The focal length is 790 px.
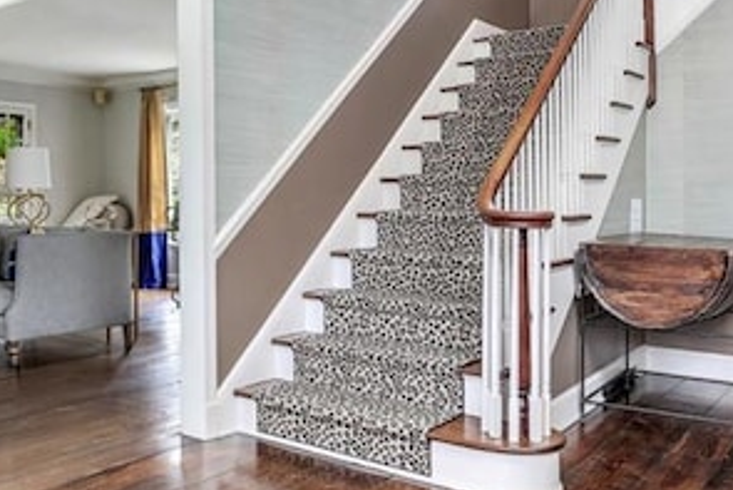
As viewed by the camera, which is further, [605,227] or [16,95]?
[16,95]

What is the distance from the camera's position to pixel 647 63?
4.43 m

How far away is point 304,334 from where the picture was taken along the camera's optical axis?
12.7 ft

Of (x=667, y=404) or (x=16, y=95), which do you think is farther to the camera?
(x=16, y=95)

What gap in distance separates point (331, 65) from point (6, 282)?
8.95 ft

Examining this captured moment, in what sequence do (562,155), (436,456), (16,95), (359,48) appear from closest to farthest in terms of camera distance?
(436,456), (562,155), (359,48), (16,95)

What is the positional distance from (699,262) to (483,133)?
1.73m

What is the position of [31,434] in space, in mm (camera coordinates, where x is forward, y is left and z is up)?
(3509, 1496, -836)

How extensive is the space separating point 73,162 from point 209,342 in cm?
694

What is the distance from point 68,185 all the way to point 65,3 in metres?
4.09

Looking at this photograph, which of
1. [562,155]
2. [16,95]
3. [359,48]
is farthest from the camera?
[16,95]

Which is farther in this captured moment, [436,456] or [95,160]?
[95,160]

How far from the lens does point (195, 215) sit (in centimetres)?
341

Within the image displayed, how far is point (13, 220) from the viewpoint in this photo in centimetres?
781

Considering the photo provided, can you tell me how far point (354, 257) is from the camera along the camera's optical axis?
4112mm

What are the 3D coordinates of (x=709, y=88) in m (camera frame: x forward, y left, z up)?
(4.35, -1.88, 0.86)

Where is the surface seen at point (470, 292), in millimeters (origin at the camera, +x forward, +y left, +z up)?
(3761, -489, -218)

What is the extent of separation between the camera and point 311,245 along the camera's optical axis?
4021 millimetres

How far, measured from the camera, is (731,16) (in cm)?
428

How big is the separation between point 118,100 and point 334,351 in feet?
23.8

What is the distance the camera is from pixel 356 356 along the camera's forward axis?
11.7 ft

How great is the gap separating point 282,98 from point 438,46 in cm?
161

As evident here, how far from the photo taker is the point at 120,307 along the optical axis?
5.41 meters
